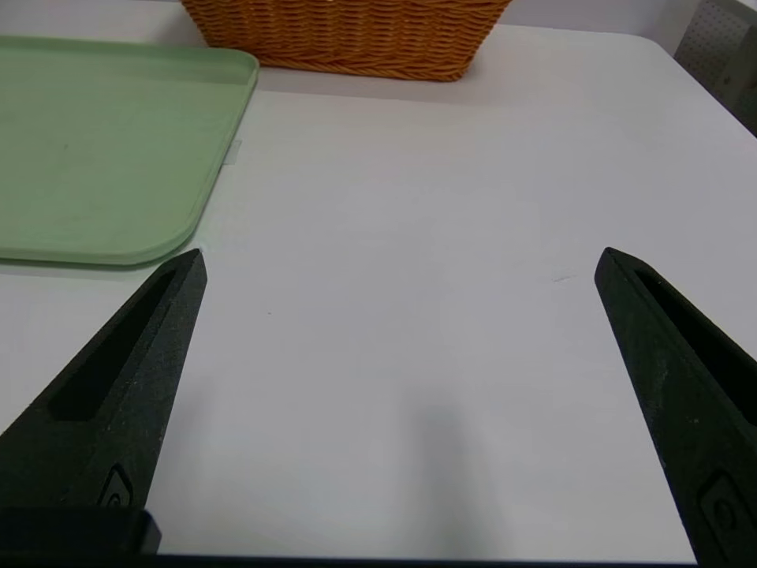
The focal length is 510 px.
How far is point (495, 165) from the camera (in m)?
0.349
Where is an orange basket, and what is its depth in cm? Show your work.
Location: (380, 38)
Endpoints: (206, 40), (482, 40)
Apparent size = 482 - 206 = 276 px
Physical size ≈ 22.9 cm
Distance = focal length × physical size / apparent size = 510 × 22.9 / 276 = 42.3 cm
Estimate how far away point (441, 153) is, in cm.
35.6
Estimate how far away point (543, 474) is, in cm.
19.3
